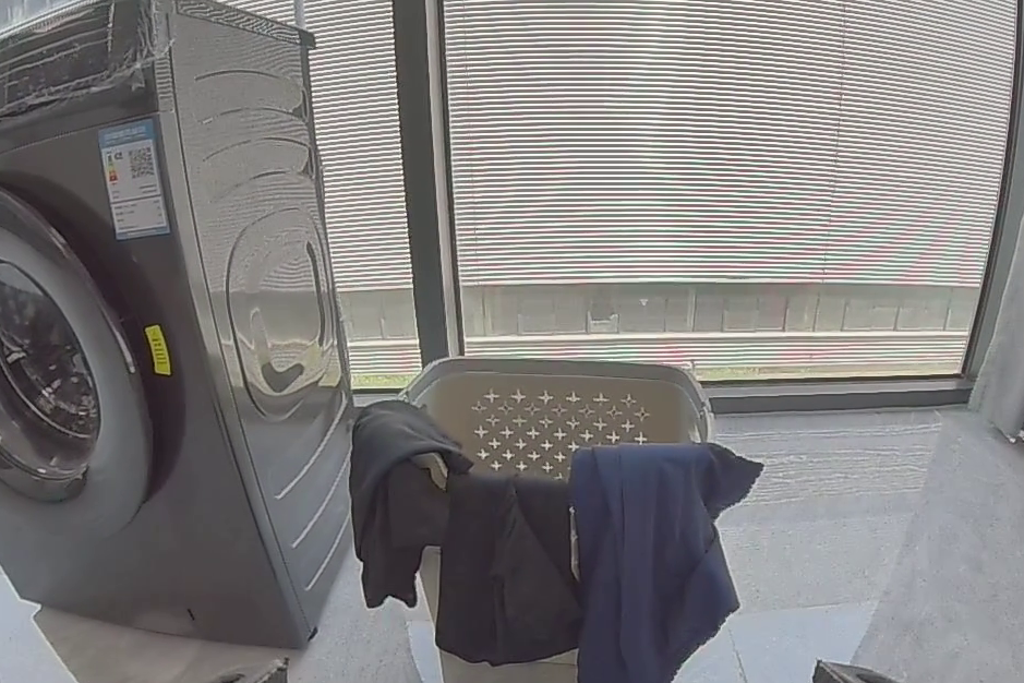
<question>To get the beige laundry basket @ x=516, y=416 over to the navy blue garment @ x=654, y=578, would it have to move closer to the camera or farther from the camera?</question>
<answer>Closer</answer>
<question>From the camera's point of view, does the beige laundry basket @ x=516, y=416 need to move closer or farther to get to the black garment @ x=508, y=590?</question>
<answer>Closer</answer>
<question>Picture-wise, does getting the beige laundry basket @ x=516, y=416 to the navy blue garment @ x=654, y=578 require moving it down or up?</question>
<answer>Down</answer>
